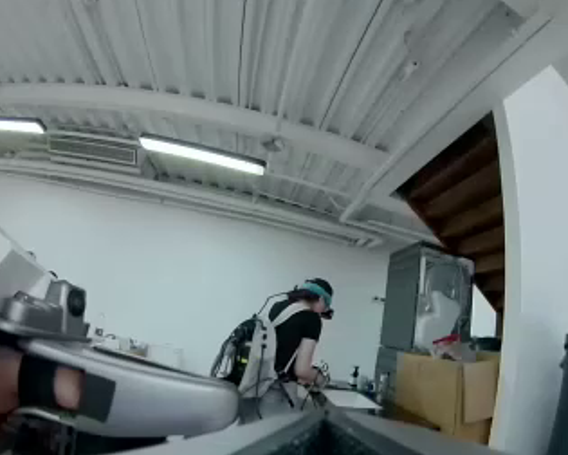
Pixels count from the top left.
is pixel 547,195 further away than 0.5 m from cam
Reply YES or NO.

YES.

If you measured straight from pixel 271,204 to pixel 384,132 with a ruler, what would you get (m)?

About 1.70 m.

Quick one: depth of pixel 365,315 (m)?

About 3.37 m.

